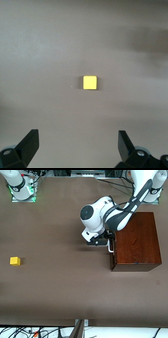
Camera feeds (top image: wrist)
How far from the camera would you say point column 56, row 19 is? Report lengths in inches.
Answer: 21.4 inches
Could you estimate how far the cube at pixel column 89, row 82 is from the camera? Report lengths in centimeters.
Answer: 51.7 centimeters
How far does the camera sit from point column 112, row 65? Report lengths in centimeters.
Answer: 55.5 centimeters
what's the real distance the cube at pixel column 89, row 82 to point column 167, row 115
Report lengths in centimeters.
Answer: 37.3 centimeters
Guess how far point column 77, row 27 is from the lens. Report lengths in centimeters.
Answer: 54.4 centimeters
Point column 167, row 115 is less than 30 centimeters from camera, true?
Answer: no
